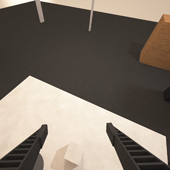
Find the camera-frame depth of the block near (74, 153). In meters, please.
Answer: 0.310 meters
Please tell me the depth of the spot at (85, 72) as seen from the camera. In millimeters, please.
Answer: 1578 millimeters
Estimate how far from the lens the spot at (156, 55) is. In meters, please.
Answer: 1.687 meters
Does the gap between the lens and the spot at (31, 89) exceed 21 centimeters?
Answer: yes
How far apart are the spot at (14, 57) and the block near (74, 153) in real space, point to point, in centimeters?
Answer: 196.8 centimeters
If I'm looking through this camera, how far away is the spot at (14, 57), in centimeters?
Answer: 165.4 centimeters
